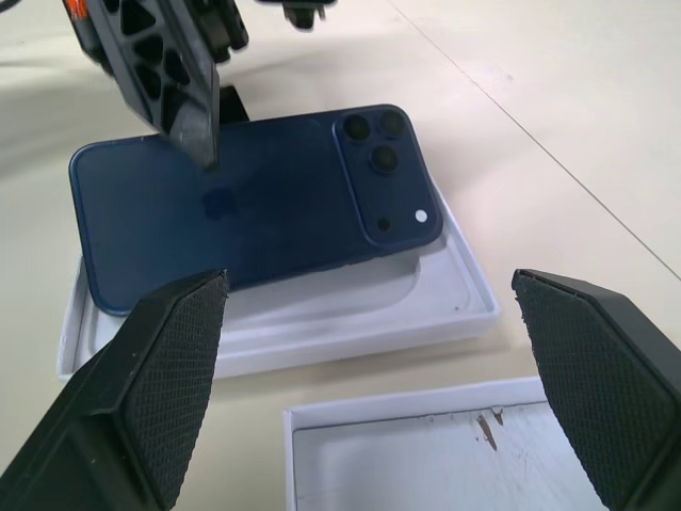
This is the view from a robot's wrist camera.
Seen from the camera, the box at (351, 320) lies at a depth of 185 mm.
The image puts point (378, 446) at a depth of 157 mm.
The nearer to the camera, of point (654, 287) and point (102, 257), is point (102, 257).
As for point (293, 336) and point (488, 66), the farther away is point (488, 66).
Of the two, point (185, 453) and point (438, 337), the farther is point (438, 337).
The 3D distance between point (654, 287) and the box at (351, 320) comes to 162 mm.
